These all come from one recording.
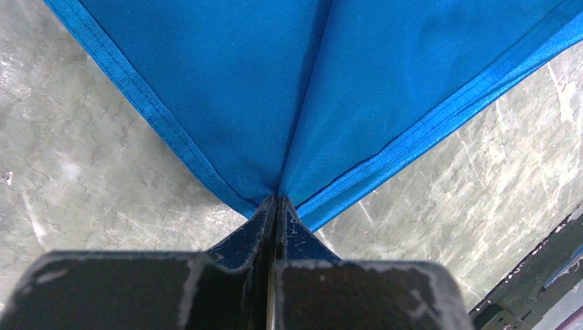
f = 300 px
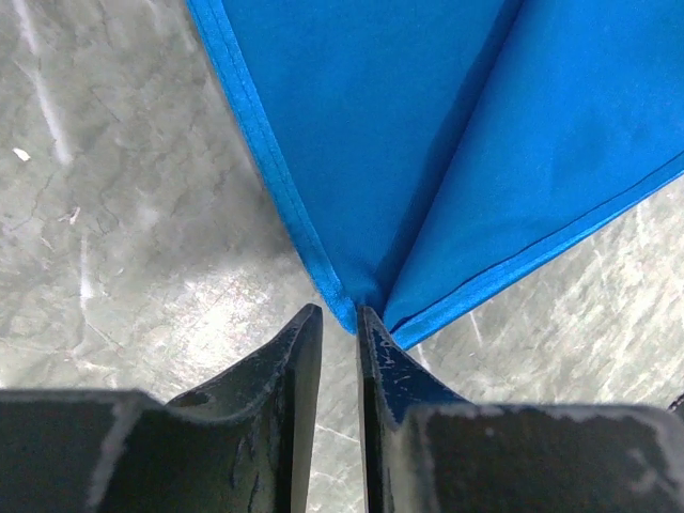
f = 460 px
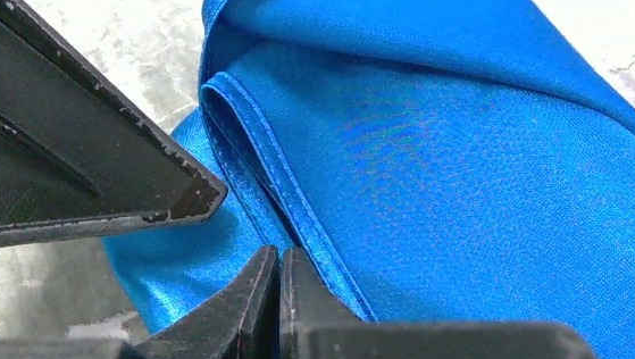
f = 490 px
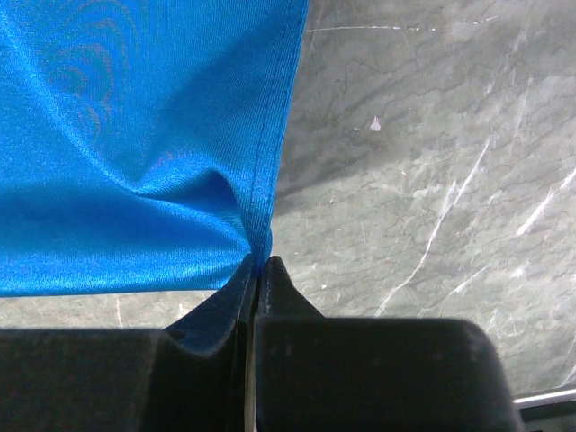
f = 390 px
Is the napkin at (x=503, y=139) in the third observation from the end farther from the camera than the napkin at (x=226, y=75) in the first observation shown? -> Yes.
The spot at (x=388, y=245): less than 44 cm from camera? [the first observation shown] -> Yes.
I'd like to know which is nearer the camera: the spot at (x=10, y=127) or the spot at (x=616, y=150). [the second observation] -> spot at (x=10, y=127)
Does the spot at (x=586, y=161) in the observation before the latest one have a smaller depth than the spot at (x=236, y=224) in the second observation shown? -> Yes.
